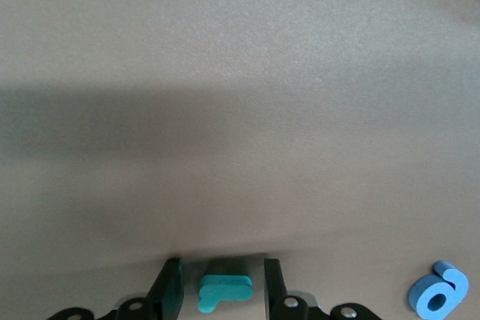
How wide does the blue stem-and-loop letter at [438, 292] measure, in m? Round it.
0.03 m or so.
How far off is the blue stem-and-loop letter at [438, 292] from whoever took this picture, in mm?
175 mm or so.
